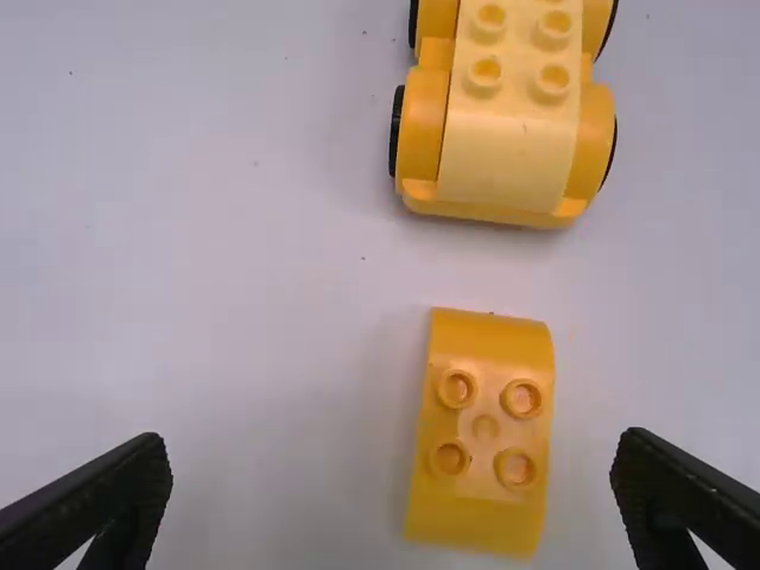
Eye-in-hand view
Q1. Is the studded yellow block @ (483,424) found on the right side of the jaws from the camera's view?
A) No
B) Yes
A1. B

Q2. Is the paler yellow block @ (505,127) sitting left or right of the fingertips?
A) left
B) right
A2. B

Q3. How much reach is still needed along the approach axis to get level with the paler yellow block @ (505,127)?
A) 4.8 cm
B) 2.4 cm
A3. A

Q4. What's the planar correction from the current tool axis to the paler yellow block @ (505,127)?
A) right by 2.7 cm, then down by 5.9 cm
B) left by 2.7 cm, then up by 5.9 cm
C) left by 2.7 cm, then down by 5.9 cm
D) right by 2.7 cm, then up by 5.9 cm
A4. D

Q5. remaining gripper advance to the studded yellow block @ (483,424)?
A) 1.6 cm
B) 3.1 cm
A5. A

